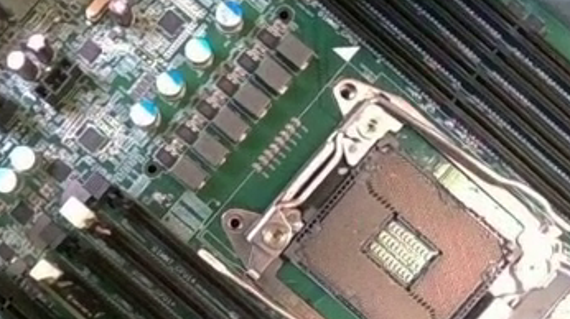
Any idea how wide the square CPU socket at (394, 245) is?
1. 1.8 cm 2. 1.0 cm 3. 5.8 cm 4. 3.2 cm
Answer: 3
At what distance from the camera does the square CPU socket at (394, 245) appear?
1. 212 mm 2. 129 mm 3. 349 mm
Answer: 1
